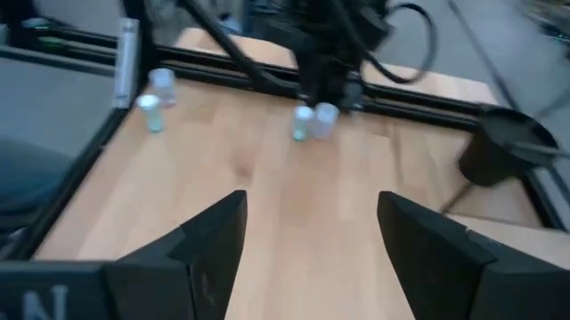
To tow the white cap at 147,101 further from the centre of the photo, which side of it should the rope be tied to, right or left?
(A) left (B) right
A
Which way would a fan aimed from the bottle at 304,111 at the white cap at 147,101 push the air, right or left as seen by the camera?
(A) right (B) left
B
